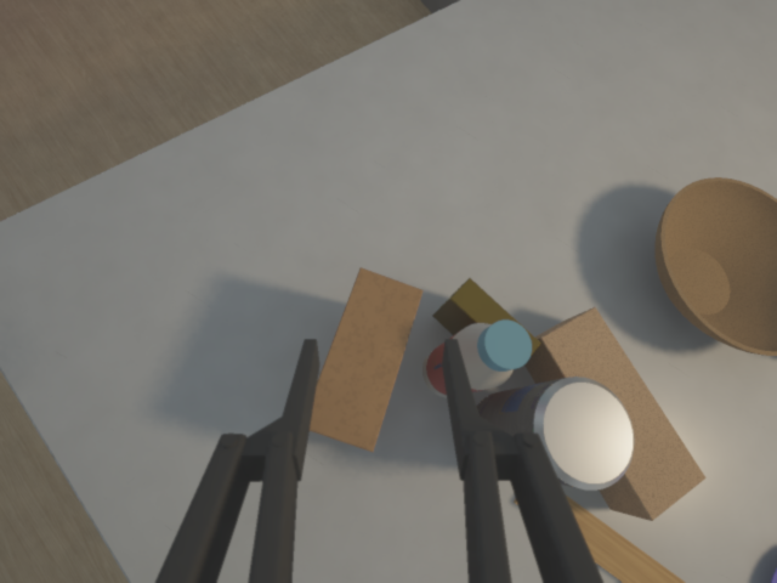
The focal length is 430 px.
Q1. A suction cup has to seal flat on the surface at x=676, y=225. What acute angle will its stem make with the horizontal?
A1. 46 degrees

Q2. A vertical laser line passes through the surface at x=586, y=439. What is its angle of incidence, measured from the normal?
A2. 0 degrees

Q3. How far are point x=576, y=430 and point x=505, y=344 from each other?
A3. 0.066m

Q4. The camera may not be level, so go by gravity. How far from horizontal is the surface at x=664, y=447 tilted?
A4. 0 degrees

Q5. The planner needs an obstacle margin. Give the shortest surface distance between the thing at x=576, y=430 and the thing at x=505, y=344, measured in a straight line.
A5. 0.015m

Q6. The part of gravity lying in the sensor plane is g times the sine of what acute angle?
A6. 20 degrees

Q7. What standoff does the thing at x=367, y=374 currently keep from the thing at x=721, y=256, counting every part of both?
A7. 0.236m

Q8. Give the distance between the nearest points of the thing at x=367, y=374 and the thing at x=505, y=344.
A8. 0.032m

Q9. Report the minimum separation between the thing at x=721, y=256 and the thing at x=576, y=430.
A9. 0.151m

